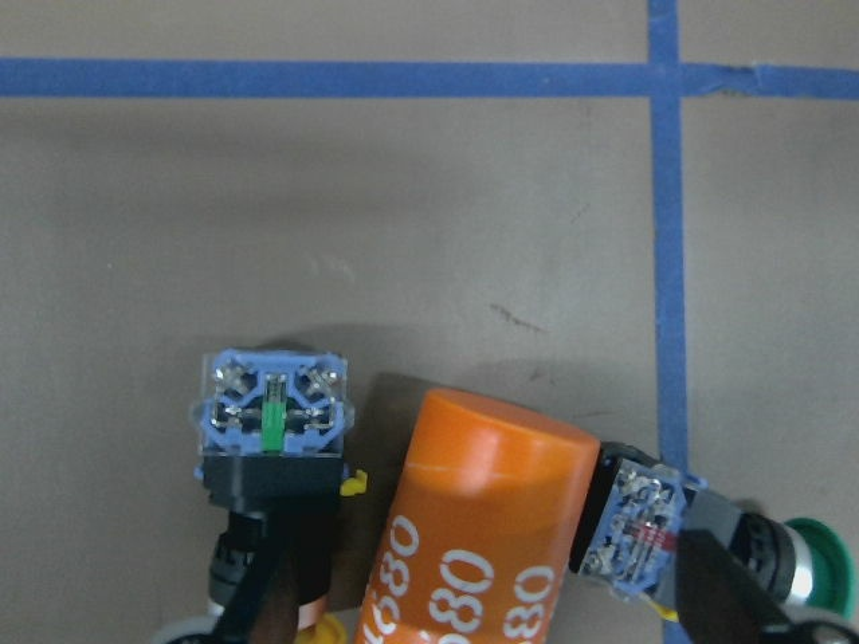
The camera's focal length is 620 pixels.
What's the distance from the claw tips to the orange cylinder at pixel (473, 557)? Answer: Approx. 22 mm
